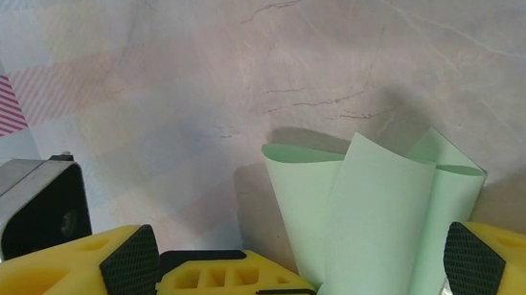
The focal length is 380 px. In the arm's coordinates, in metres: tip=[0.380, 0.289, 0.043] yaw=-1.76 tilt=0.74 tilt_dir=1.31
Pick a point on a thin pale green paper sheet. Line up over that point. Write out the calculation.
Thin pale green paper sheet: pixel (385, 223)
Spot straight below the gripper: (349, 202)
Error right in the picture ~ 0.012 m
Error up in the picture ~ -0.002 m
Picture right, in the arm's axes = (cos(yaw), sin(yaw)) = (cos(-1.76), sin(-1.76)) = (-0.188, -0.982)
Picture up, in the arm's axes = (-sin(yaw), cos(yaw)) = (0.982, -0.188)
Move = error right * picture right + error up * picture up = 0.012 * (-0.188, -0.982) + (-0.002) * (0.982, -0.188) = (-0.004, -0.011) m
Target = tip + move = (0.380, 0.289) + (-0.004, -0.011) = (0.376, 0.278) m
Distance to move = sqrt((-0.004)**2 + (-0.011)**2) = 0.012 m
Lined up before the move (within 0.02 m)? 0.012 < 0.02, so yes
